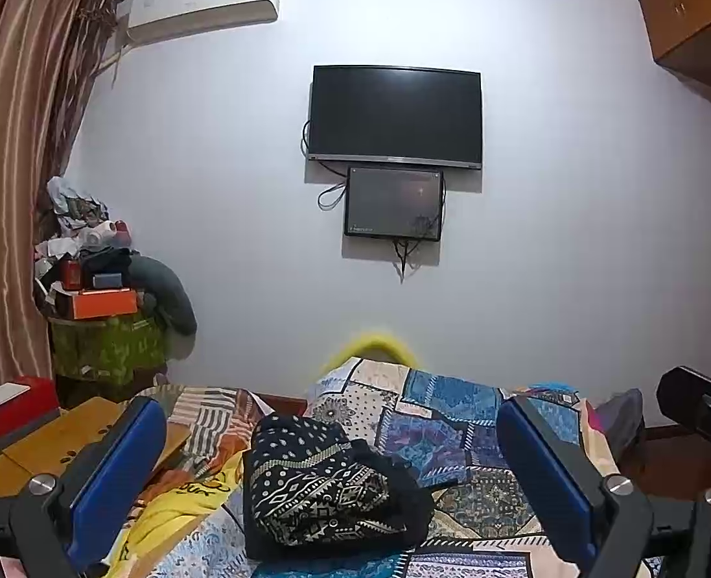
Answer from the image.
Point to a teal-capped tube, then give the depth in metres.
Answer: No teal-capped tube in view, so I can't say.
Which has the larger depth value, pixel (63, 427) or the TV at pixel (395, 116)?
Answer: the TV at pixel (395, 116)
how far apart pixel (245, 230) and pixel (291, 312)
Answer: approximately 0.42 m
